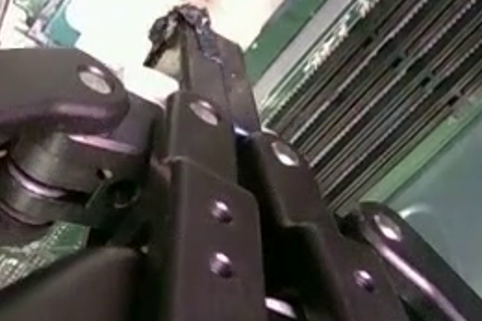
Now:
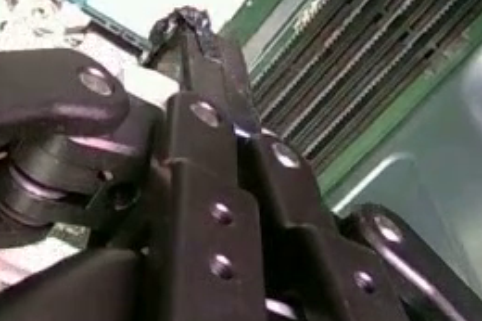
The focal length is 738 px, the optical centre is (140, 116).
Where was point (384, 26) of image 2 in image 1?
[403, 70]
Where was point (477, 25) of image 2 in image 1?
out of view
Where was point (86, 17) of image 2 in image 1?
hidden
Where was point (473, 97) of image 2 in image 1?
out of view
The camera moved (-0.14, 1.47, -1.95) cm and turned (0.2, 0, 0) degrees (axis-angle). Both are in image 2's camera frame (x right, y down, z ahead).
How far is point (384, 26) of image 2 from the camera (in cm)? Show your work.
In image 1: (403, 70)
Lens distortion: small
Corrected for the turn = (403, 70) rotated by (-0.2, 0, 0) degrees = (403, 73)
Shift in y = 73 - 26 = 47 px
Pixels from centre = 73 - 116 = -43 px
Depth = (focal length * move down - pixels from centre * move ahead) / shift = (738 * 1.47 - (-43) * (-1.95)) / 47 = (1084.86 - 83.85) / 47 = 1001.01 / 47 = 21.3 cm
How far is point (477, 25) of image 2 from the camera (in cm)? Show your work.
In image 1: out of view, so can't triangulate
Depth ~ 21.5 cm
